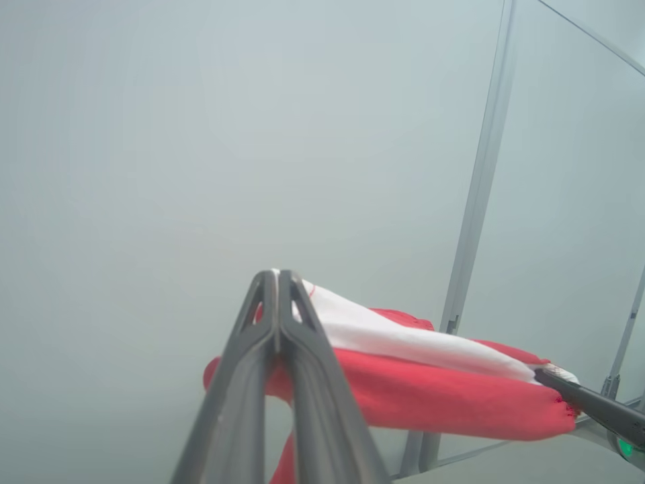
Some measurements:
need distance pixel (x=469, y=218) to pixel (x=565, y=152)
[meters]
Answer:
0.324 metres
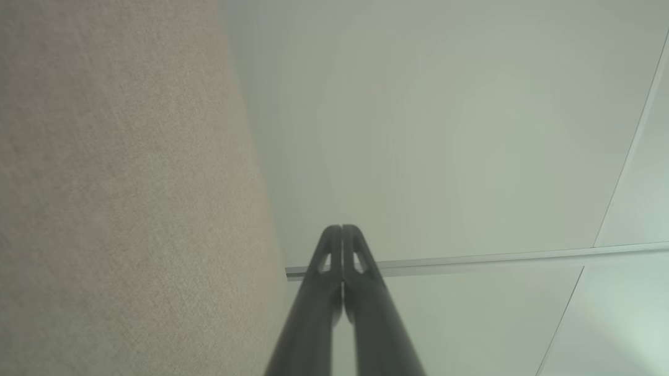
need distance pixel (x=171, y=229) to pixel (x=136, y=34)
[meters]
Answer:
0.129 metres
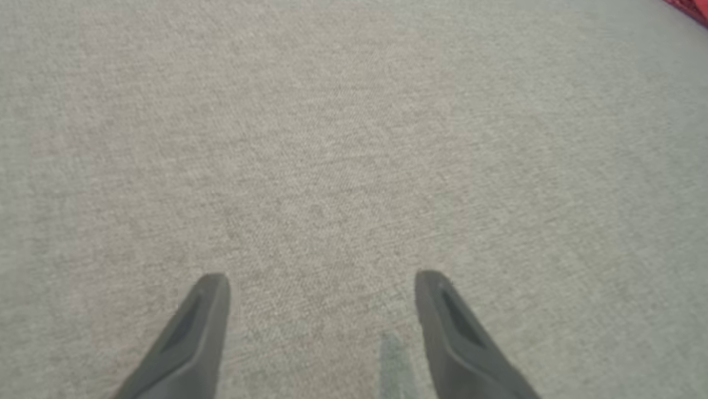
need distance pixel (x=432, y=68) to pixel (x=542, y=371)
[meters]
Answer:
0.131 metres
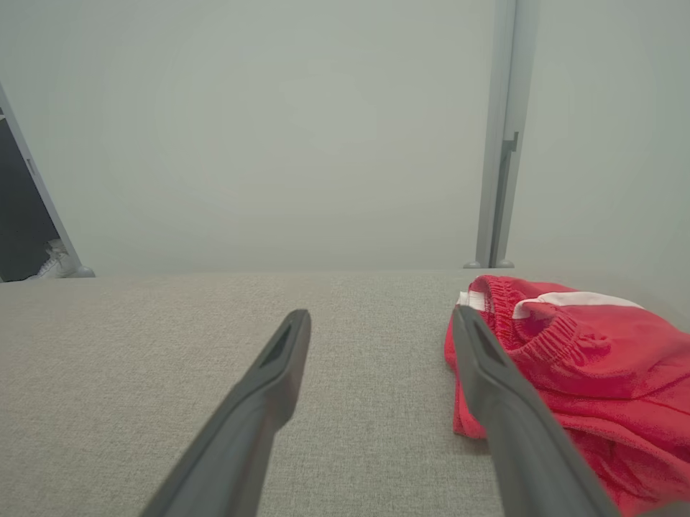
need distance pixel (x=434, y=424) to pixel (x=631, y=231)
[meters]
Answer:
0.692 metres
